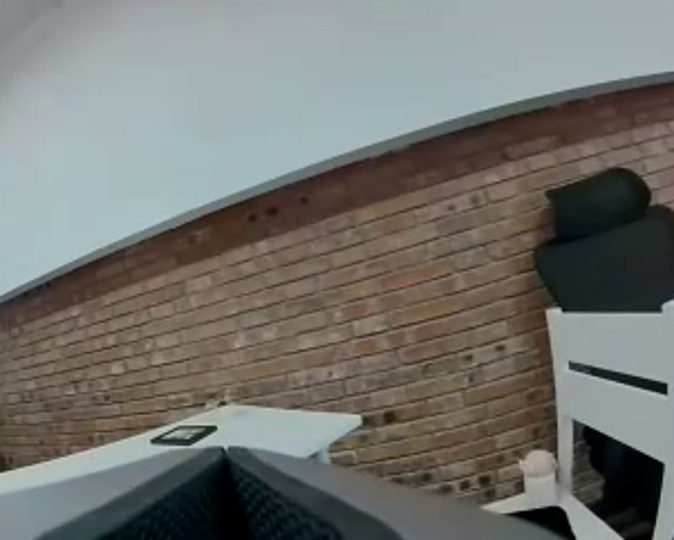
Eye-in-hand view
proximity winner the spot at (325, 254) vs the spot at (339, 424) = The spot at (339, 424)
the spot at (54, 131) / the spot at (323, 229) distance = 127 centimeters
estimated depth of the spot at (119, 79) = 109 centimeters
